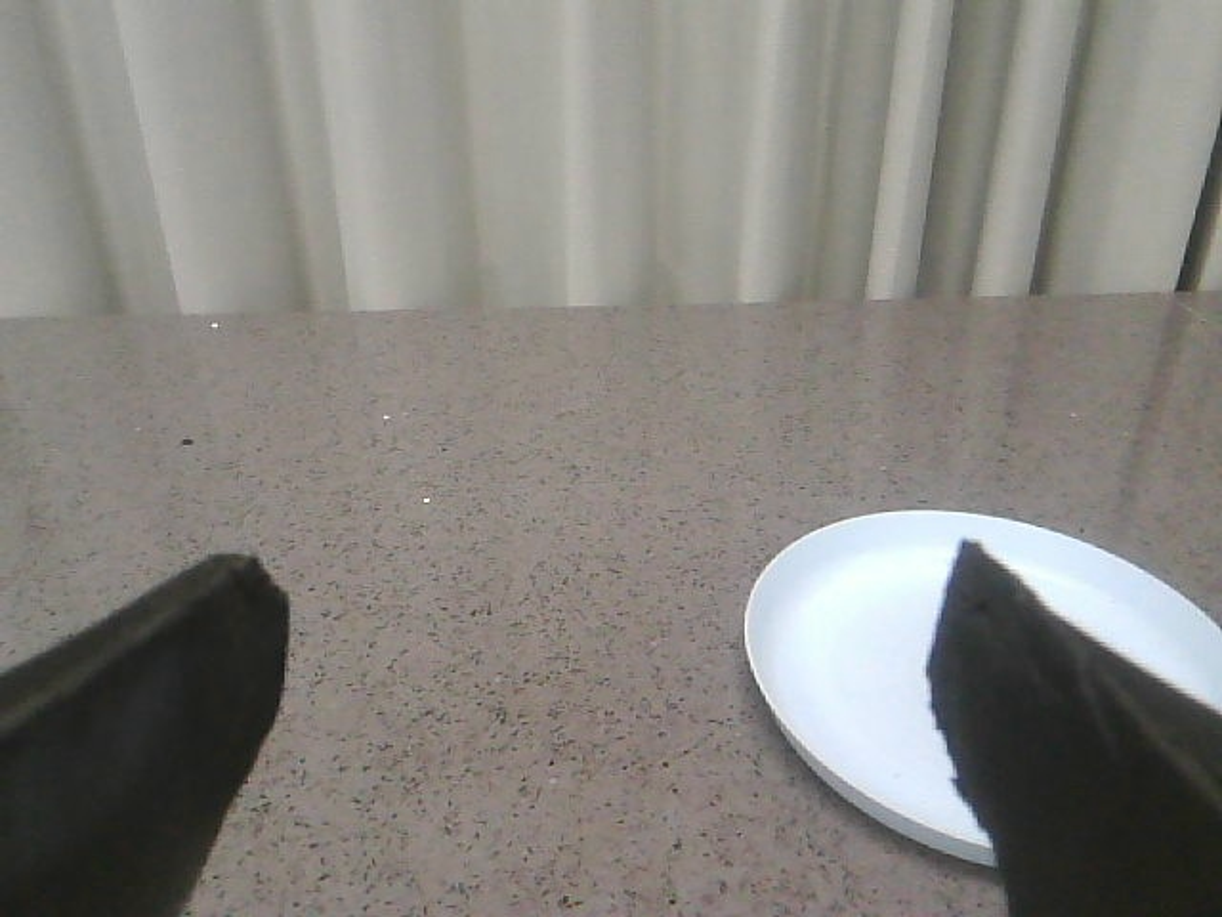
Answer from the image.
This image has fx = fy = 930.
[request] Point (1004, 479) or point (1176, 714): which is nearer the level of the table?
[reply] The one that's lower is point (1004, 479).
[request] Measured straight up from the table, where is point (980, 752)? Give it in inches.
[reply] Relative to the table, the height of point (980, 752) is 8 inches.
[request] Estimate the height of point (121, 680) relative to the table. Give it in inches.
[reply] Point (121, 680) is 8 inches above the table.
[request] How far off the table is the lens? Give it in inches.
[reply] The lens's height over the table is 10 inches.
